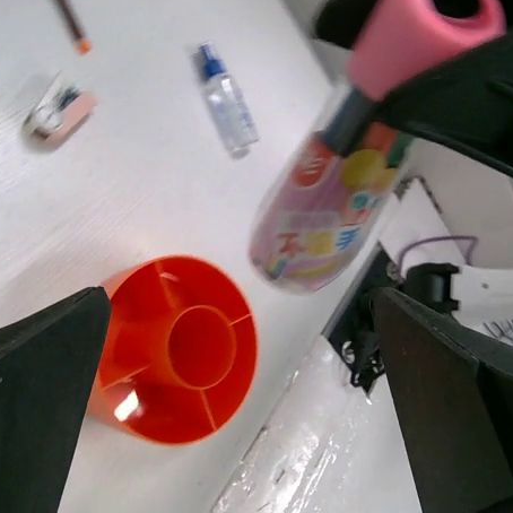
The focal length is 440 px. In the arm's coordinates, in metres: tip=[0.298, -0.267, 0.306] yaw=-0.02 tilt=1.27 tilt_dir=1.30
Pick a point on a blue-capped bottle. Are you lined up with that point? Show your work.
Blue-capped bottle: pixel (233, 118)
Where the gripper would land, going straight down: (35, 347)
Gap right in the picture ~ 0.191 m
Gap up in the picture ~ 0.291 m
Picture right, in the arm's axes = (cos(yaw), sin(yaw)) = (cos(-0.02), sin(-0.02)) = (1.000, -0.020)
Picture up, in the arm's axes = (-sin(yaw), cos(yaw)) = (0.020, 1.000)
Move = gap right * picture right + gap up * picture up = 0.191 * (1.000, -0.020) + 0.291 * (0.020, 1.000) = (0.197, 0.287) m
New position = tip + move = (0.298, -0.267) + (0.197, 0.287) = (0.495, 0.020) m
Length of the move = sqrt(0.197**2 + 0.287**2) = 0.348 m
Lined up (within 0.02 m)? 0.348 >= 0.02, so no
